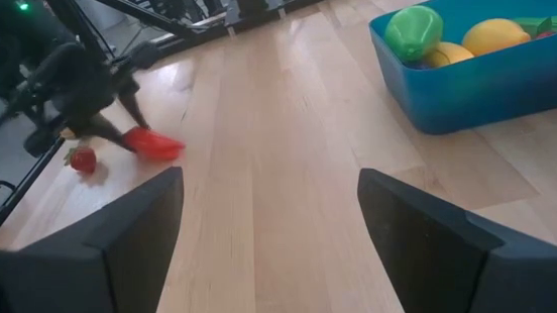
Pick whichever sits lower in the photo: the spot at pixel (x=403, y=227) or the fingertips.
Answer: The spot at pixel (x=403, y=227) is lower in the photo.
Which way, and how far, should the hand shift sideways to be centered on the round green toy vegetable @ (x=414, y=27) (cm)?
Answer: Best guess: 14.1 cm to the right.
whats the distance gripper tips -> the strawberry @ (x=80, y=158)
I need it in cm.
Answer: About 38.3 cm straight-line.
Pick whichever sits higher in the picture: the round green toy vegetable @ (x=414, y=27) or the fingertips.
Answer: In the picture, the round green toy vegetable @ (x=414, y=27) appears higher than the fingertips.
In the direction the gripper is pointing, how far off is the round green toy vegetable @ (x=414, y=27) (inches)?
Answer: Estimated 8.2 in.
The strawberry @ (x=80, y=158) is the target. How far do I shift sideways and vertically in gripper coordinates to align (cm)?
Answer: Shift 22.3 cm to the left and 12.3 cm down.
